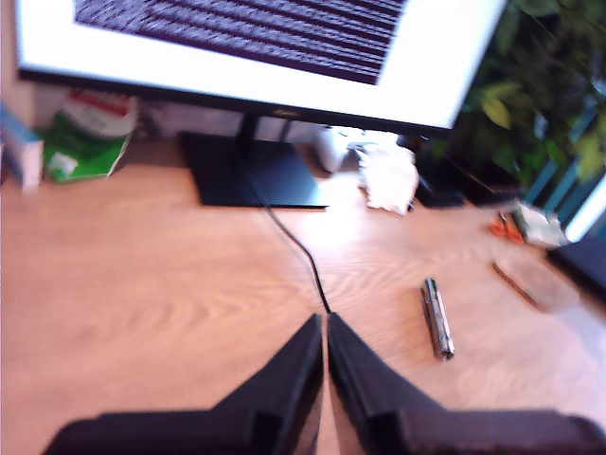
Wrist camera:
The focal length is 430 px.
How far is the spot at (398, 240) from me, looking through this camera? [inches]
~23.4 in

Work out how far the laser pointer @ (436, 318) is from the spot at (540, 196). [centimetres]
~54.4 cm

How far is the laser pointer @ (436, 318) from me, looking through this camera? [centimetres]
~46.2 cm

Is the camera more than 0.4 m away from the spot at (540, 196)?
yes

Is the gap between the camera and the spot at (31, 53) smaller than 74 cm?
yes

